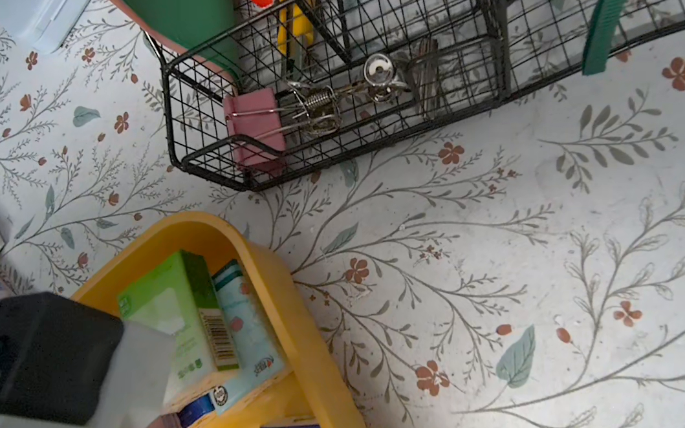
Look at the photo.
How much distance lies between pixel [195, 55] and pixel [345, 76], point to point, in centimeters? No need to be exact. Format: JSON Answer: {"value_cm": 10}
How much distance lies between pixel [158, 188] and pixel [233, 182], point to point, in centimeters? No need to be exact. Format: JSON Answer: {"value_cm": 10}
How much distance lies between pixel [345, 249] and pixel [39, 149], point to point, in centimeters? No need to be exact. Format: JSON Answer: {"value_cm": 33}
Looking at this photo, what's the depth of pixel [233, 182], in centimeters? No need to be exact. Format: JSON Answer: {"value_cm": 31}
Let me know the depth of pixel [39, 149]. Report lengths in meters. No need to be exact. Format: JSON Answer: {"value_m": 0.44}
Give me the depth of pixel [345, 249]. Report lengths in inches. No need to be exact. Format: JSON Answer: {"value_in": 12}
